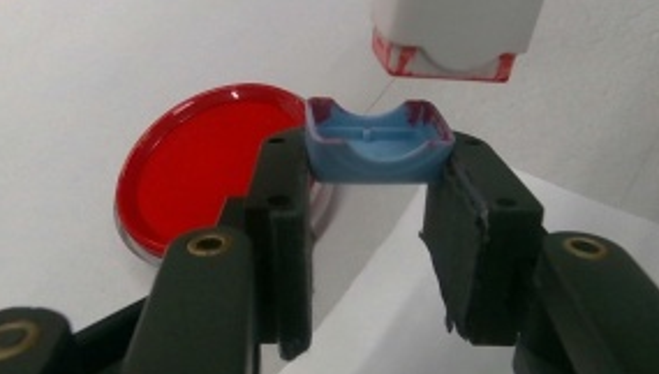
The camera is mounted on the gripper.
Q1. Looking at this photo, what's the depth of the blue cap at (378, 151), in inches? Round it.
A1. 3 in

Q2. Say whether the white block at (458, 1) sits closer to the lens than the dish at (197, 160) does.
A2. yes

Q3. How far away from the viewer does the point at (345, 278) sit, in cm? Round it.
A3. 15 cm

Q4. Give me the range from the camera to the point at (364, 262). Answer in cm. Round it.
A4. 16 cm

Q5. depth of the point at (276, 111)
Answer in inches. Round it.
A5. 7 in

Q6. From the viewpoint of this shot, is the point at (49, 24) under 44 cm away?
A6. yes

